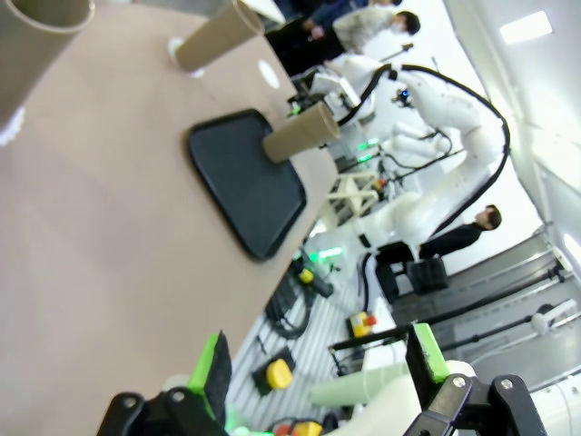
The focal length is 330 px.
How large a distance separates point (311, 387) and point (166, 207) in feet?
2.095

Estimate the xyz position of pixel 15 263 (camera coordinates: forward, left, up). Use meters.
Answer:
(0.225, 0.248, -0.037)

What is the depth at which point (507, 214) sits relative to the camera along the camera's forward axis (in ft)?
11.793

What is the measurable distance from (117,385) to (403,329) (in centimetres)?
66.3

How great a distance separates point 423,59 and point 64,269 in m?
3.755

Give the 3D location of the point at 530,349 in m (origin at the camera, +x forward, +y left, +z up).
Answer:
(2.575, -2.443, -1.281)

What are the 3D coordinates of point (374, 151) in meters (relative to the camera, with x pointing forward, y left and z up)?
(2.698, -0.706, 0.607)

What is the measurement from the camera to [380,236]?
1.047 meters

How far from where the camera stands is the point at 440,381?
9.1cm

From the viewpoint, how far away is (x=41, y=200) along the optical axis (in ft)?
0.877

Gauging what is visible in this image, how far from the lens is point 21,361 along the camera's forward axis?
19.6cm

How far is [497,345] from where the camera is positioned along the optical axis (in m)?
2.848

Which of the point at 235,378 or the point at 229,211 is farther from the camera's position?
the point at 235,378

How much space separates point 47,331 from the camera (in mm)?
231

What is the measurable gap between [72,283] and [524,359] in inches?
144.39

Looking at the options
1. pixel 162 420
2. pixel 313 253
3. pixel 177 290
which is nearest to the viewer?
pixel 162 420

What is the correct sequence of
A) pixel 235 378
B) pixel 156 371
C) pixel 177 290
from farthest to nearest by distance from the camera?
pixel 235 378 > pixel 177 290 > pixel 156 371

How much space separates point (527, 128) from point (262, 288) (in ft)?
14.677

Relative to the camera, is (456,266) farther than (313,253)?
Yes

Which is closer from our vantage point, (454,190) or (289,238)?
(289,238)

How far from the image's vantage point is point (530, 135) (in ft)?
11.345

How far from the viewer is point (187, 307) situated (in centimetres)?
39.4

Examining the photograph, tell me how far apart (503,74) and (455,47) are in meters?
0.888
